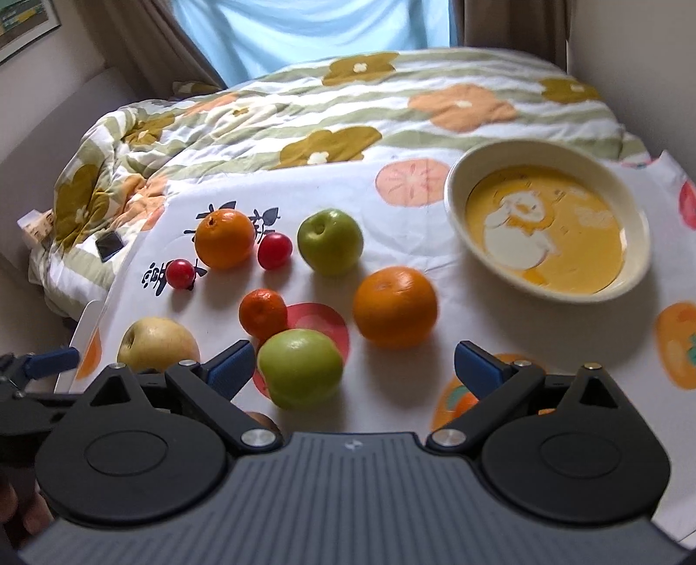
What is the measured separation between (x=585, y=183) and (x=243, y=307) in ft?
1.154

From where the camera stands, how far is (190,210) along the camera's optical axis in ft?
1.267

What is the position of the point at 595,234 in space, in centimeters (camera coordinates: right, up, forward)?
(22.4, 3.1, 23.5)

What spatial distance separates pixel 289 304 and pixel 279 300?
2.5 centimetres

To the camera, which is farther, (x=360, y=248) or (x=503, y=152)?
(x=503, y=152)

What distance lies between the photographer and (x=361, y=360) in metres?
0.227

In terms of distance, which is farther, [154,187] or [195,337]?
[154,187]

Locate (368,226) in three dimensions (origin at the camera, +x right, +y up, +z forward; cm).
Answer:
(1.5, 4.0, 30.4)

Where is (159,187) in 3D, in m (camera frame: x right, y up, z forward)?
(-0.595, 0.251, 0.851)

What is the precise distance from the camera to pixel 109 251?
0.703 meters

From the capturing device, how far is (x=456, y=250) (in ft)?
0.874

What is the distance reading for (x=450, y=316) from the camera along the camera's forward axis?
0.763ft

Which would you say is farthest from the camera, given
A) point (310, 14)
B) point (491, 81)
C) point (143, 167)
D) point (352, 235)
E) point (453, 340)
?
point (310, 14)

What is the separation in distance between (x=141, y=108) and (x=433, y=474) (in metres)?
1.646

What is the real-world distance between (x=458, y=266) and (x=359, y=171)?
0.550ft

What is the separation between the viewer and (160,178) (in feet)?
2.886

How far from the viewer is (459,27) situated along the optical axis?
1.082m

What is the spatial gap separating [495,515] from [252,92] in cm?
129.8

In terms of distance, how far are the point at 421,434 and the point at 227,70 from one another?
1809mm

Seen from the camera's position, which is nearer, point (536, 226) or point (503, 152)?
point (536, 226)

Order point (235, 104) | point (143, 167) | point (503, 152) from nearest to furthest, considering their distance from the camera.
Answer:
point (503, 152), point (143, 167), point (235, 104)

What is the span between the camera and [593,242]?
0.231 m

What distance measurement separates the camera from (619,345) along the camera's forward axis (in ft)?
0.595
